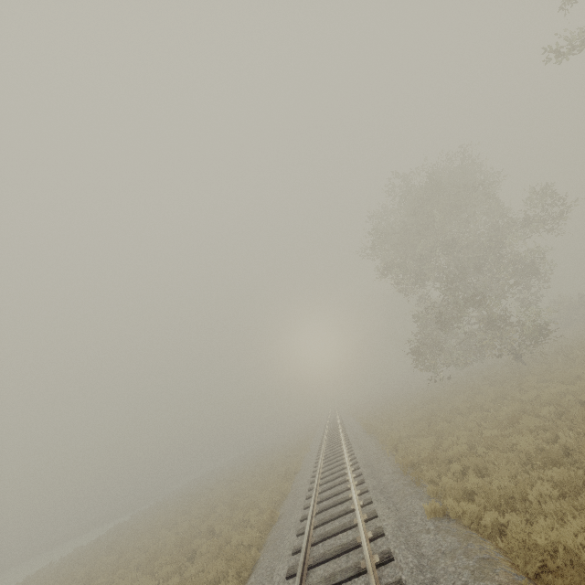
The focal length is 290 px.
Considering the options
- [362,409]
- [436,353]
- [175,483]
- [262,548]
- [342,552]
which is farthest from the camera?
[175,483]

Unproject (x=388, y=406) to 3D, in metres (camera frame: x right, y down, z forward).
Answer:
(10.07, 12.00, 30.84)

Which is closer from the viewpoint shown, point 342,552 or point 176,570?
point 342,552

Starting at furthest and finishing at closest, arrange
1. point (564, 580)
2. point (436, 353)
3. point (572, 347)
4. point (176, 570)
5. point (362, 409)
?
point (362, 409)
point (436, 353)
point (572, 347)
point (176, 570)
point (564, 580)

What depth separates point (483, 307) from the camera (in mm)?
18859

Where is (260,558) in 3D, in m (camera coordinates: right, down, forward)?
(-0.98, 8.23, 9.07)

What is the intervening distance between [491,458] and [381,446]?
7.93 metres

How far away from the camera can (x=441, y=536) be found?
6.13m

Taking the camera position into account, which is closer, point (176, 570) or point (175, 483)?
point (176, 570)

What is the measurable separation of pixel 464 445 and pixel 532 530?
5196 mm

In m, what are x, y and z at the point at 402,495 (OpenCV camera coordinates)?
(3.31, 6.11, 8.79)

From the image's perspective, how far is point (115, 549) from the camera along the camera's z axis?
20.5m

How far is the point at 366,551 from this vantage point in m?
6.00

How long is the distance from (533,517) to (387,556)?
9.90ft

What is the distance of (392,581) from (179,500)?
33.2 meters

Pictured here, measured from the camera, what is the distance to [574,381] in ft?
41.8

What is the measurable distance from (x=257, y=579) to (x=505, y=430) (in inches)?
380

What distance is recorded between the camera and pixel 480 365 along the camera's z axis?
31.5 meters

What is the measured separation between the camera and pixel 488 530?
19.7 feet

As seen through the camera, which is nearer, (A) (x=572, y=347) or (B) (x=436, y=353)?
(A) (x=572, y=347)

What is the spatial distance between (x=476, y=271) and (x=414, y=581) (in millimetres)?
20554

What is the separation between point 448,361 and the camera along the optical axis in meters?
21.3

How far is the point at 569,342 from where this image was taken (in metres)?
22.3
